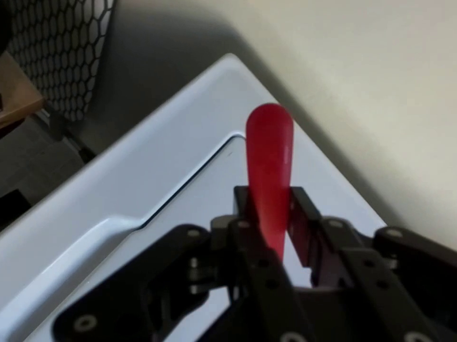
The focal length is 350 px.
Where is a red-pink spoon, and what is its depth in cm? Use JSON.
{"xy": [270, 120], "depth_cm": 15.3}
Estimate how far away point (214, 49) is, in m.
0.555
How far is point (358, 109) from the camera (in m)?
0.486
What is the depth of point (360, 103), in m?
0.478
